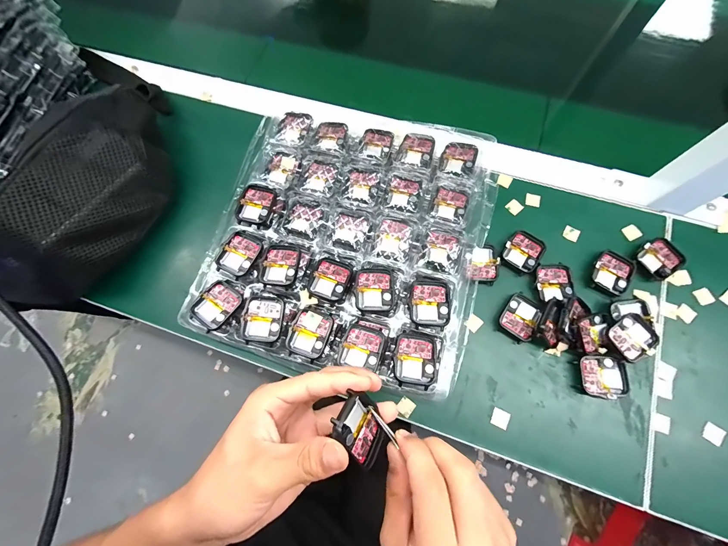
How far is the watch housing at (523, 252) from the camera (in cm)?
33.2
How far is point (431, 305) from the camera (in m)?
0.283
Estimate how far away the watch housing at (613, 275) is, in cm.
32.3
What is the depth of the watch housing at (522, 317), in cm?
31.7
